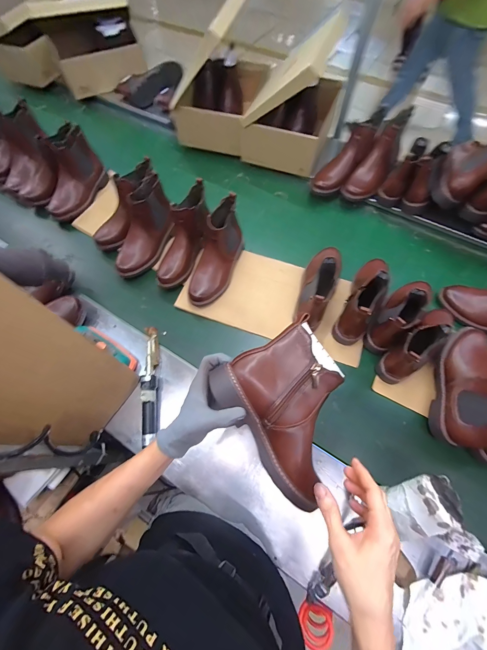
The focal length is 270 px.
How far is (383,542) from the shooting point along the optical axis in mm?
276

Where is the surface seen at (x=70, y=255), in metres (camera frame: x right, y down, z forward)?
(-0.591, -0.236, 0.934)

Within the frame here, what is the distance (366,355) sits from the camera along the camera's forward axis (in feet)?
2.283

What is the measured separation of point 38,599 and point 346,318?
2.112 feet

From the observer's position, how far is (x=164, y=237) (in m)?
0.857

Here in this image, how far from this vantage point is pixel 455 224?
0.822m

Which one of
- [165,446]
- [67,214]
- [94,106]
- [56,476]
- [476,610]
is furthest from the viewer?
[94,106]

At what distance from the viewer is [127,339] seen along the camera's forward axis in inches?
27.91

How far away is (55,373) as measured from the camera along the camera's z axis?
0.518m

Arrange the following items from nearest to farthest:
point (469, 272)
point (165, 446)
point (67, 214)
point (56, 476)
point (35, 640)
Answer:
1. point (35, 640)
2. point (165, 446)
3. point (56, 476)
4. point (469, 272)
5. point (67, 214)

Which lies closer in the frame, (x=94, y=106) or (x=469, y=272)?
(x=469, y=272)

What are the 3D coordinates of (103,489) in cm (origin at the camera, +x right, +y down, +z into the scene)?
(-18.3, 21.4, 35.6)

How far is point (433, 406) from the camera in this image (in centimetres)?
63.2

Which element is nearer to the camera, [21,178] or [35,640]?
[35,640]

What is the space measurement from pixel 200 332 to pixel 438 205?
0.800 metres

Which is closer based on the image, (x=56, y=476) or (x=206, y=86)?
(x=56, y=476)

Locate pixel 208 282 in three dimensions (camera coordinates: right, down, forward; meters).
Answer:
(-0.098, -0.120, 0.768)

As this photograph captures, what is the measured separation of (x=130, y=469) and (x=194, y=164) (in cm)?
107.3

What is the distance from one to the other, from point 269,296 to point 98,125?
1.358 metres

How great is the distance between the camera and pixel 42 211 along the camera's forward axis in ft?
3.166

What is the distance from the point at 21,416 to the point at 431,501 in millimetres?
713

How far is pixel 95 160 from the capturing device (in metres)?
0.956

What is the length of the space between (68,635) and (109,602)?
0.031 meters
